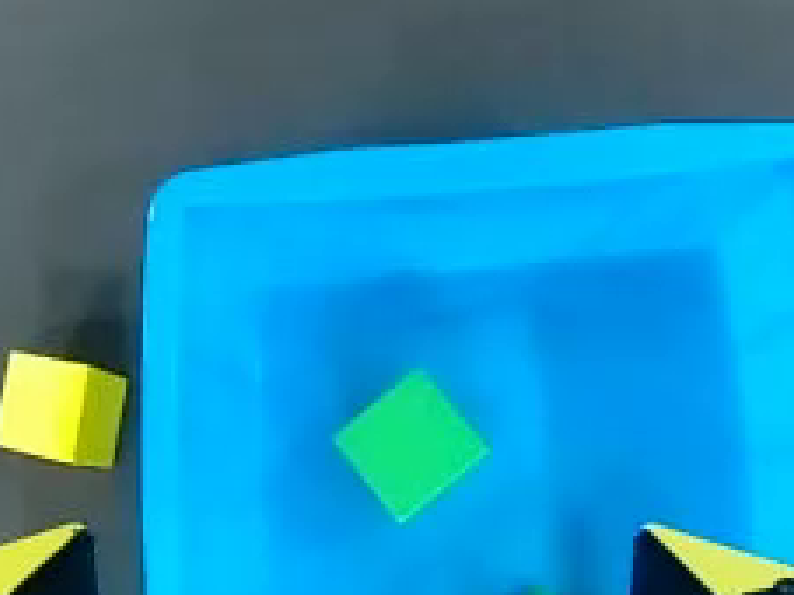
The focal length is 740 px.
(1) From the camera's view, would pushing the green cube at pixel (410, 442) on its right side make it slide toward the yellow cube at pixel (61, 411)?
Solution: yes
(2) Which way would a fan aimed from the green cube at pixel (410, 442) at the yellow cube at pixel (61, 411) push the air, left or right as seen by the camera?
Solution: left
